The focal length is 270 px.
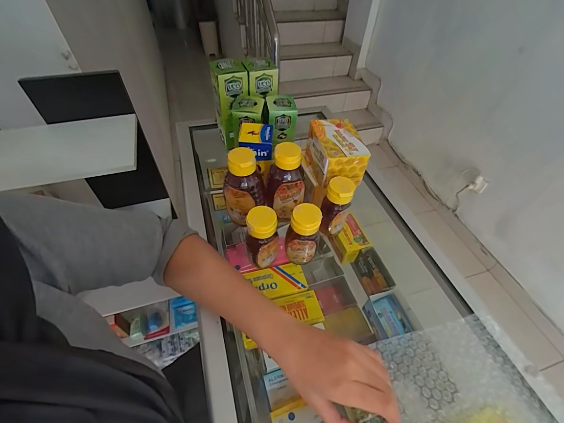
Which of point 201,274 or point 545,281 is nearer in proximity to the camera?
point 201,274

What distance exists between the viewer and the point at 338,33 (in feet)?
7.814

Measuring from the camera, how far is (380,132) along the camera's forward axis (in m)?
2.176

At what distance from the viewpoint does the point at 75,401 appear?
0.584 feet

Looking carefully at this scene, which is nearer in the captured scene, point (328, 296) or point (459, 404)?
point (459, 404)

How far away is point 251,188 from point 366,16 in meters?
2.303

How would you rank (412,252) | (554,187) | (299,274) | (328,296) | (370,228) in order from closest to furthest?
(299,274), (328,296), (554,187), (412,252), (370,228)

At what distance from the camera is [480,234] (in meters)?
1.572

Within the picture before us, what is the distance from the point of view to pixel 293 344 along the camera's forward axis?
28.1 centimetres

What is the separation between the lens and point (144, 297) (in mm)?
773

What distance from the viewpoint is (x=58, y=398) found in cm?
16.9

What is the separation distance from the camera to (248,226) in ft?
1.119

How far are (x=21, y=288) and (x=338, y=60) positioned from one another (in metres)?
2.285

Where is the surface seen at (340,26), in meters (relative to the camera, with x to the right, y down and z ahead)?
(0.502, -1.590, 2.349)

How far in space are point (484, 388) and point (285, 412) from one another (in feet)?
0.848

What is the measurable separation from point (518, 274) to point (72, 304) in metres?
1.857

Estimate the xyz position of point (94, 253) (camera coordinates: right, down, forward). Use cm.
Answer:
(-17.7, 4.0, 25.8)

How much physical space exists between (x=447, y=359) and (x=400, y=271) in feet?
4.412

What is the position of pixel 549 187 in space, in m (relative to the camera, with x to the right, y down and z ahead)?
(1.199, -0.107, 1.229)

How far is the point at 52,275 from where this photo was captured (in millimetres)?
211

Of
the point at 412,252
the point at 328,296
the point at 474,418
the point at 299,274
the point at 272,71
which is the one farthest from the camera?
the point at 412,252

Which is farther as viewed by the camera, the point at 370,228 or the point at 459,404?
the point at 370,228

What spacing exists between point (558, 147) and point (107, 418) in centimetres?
169.7
